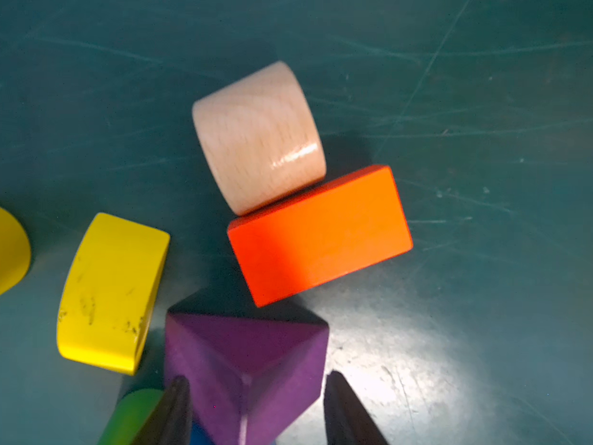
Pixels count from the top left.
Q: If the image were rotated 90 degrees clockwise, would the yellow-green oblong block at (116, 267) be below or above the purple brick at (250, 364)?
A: above
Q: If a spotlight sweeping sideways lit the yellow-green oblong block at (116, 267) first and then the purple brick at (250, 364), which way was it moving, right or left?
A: right
